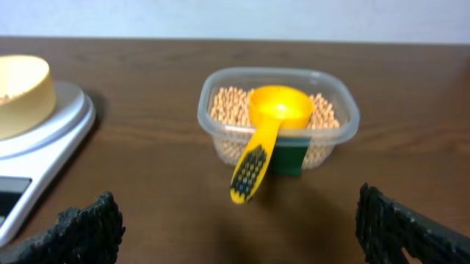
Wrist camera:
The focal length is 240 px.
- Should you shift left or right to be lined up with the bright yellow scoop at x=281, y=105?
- It's right for the bright yellow scoop at x=281, y=105.
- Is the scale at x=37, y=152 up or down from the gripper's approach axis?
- It's down in the gripper's frame.
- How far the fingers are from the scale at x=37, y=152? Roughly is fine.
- The gap is 265 mm.
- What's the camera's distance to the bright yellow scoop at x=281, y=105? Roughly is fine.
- Somewhere near 256 mm.
